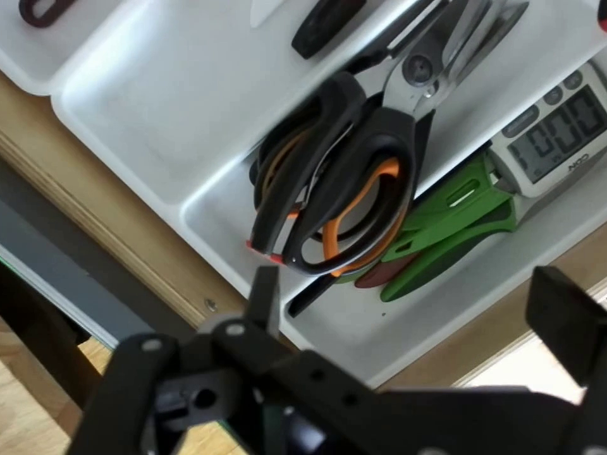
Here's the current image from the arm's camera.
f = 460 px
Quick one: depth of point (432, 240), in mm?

About 332mm

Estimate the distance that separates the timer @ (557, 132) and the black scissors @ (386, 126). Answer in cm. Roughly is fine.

About 13cm

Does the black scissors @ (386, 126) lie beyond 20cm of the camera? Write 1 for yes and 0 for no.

1

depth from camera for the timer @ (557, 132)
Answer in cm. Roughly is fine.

About 30cm

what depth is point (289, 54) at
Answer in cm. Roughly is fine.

About 30cm

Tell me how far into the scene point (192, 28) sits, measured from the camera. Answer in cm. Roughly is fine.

About 29cm

